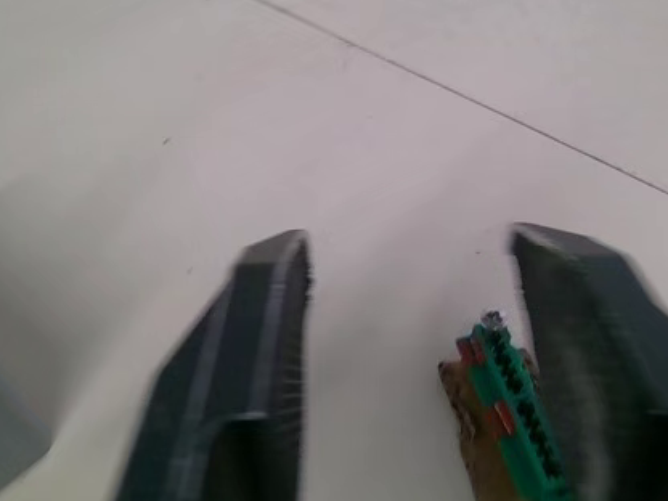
Prompt: Find the distance between pixel <7, 233> and the camera. Measure in cm. Roughly is fine. Write numbers in words.
Response: Nineteen centimetres

Prompt: Find the distance between pixel <254, 325> and the camera. Measure in cm. Roughly is fine. Write numbers in words.
Response: Seven centimetres

Prompt: Find the distance between pixel <466, 474> and the camera. Measure in cm. Roughly is fine. Write numbers in words.
Response: Fourteen centimetres

Prompt: Find the distance between pixel <138, 224> and the camera. Measure in cm. Roughly is fine. Write numbers in words.
Response: Nineteen centimetres

Prompt: Find the distance between pixel <453, 122> and the camera. Measure in cm. Roughly is fine. Write numbers in words.
Response: Twenty-two centimetres

Prompt: Find the distance between pixel <501, 487> and the camera. Measure in cm. Roughly is fine. Write numbers in words.
Response: Thirteen centimetres

Prompt: Can you tell how far pixel <418, 492> is from the camera in cm? Roughly is fine. Write numbers in words.
Response: Thirteen centimetres

